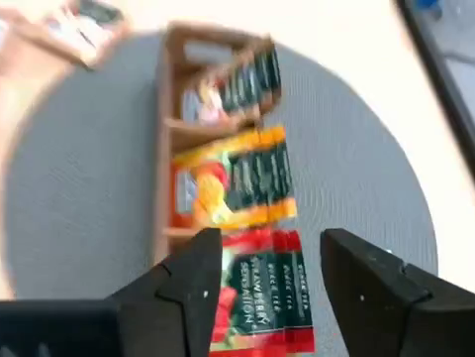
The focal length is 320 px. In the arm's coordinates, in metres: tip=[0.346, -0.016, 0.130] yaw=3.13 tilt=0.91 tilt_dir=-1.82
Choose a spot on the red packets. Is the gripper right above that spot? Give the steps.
Red packets: at (262, 297)
Spot straight below the gripper: (198, 298)
Error right in the image ≈ 0.024 m
Error up in the image ≈ -0.008 m
Image right, in the arm's axes = (cos(yaw), sin(yaw)) = (cos(3.13), sin(3.13)) = (-1.000, 0.012)
Image up, in the arm's axes = (-sin(yaw), cos(yaw)) = (-0.012, -1.000)
Move = error right × image right + error up × image up = 0.024 × (-1.000, 0.012) + (-0.008) × (-0.012, -1.000) = (-0.024, 0.008) m
New position = tip + move = (0.346, -0.016) + (-0.024, 0.008) = (0.322, -0.008) m
Distance to move = √((-0.024)² + 0.008²) = 0.025 m
Lined up (within 0.02 m)? 0.025 ≥ 0.02, so no
